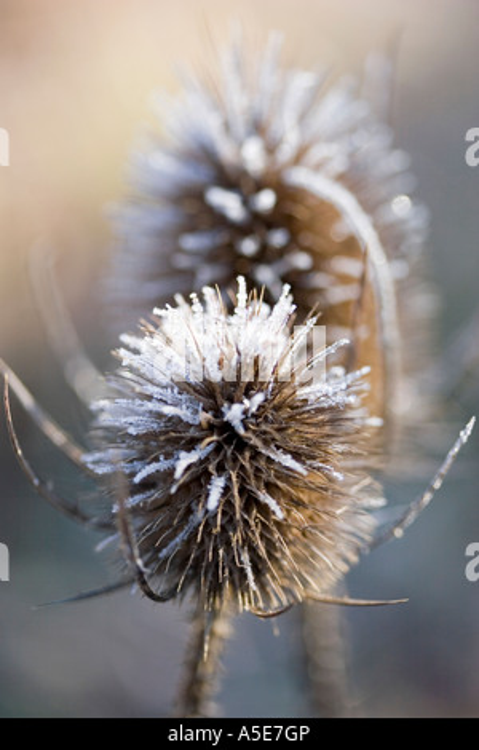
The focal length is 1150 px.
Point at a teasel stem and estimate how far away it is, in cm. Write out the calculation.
Location: (203, 663)
Edge pixels: (190, 717), (214, 610)
Apparent size = sqrt((214 - 190)^2 + (717 - 610)^2) = 110 px
Actual size: about 1.8 cm
Depth = focal length * actual size / apparent size = 1150 * 1.8 / 110 = 18.8 cm
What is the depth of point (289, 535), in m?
0.173
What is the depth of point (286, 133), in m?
0.218
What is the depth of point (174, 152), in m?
0.227
